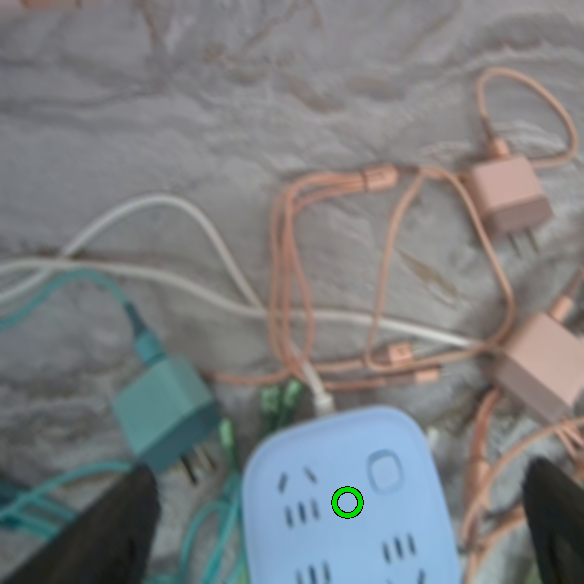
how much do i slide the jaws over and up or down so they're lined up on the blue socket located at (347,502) Right: 0.5 centimetres, down: 9.1 centimetres
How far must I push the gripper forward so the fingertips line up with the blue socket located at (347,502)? 5.4 centimetres
